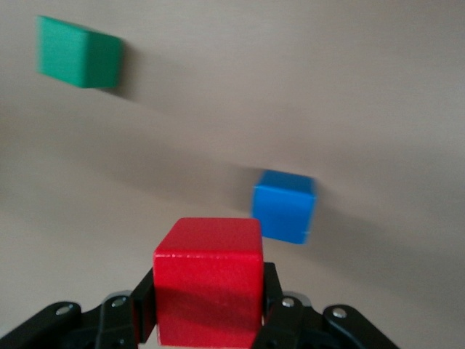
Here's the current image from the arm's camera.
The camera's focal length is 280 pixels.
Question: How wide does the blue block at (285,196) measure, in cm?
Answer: 5.1 cm

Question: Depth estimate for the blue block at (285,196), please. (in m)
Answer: 0.238 m

